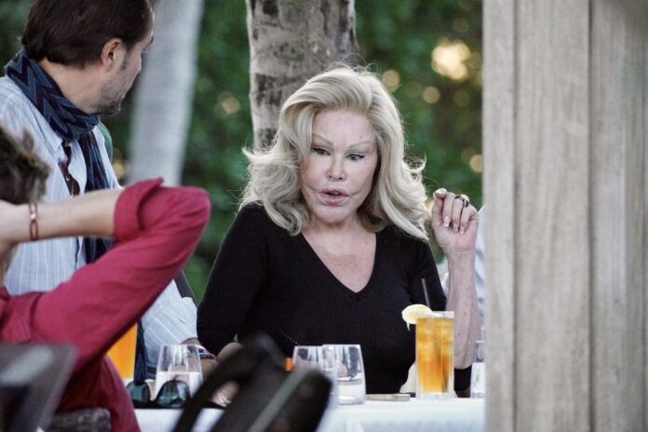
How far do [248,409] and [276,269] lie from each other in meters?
4.37

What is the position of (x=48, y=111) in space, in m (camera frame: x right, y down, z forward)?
(-0.77, -0.29, 7.73)

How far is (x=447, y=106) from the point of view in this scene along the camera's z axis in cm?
3666

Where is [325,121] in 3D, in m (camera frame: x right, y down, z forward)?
(0.00, -0.29, 8.50)

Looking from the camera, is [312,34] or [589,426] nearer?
[589,426]

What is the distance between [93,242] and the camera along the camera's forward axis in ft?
25.8

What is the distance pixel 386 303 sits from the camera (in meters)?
8.34

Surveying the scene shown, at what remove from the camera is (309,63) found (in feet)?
34.9

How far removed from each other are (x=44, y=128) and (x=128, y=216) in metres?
2.86

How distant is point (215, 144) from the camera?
34.2m

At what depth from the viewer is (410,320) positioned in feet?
24.0

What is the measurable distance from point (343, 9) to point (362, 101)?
2343 mm

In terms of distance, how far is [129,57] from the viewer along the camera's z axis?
799 cm

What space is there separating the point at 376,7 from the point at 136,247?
3037cm

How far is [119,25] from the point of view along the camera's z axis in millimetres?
7845

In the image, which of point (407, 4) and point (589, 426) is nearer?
point (589, 426)

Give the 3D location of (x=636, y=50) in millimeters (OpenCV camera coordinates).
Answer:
(549, -290, 4836)

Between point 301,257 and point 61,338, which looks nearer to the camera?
point 61,338

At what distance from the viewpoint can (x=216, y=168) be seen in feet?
109

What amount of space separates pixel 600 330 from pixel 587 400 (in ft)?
0.43

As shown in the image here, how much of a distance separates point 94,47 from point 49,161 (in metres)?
0.41

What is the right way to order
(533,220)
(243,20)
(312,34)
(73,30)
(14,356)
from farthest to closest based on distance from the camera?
1. (243,20)
2. (312,34)
3. (73,30)
4. (533,220)
5. (14,356)

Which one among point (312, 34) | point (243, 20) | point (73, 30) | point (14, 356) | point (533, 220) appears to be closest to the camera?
point (14, 356)
